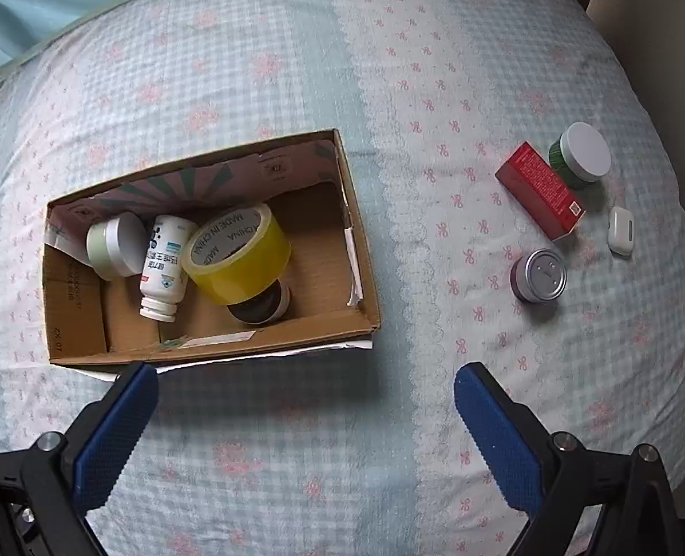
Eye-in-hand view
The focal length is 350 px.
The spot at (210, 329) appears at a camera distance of 0.343 meters.
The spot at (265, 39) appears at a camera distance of 0.391 meters.
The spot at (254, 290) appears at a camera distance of 0.288 meters.
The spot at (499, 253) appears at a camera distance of 0.353 meters.
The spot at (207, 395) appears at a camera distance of 0.336 meters.
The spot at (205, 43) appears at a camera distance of 0.395 meters.
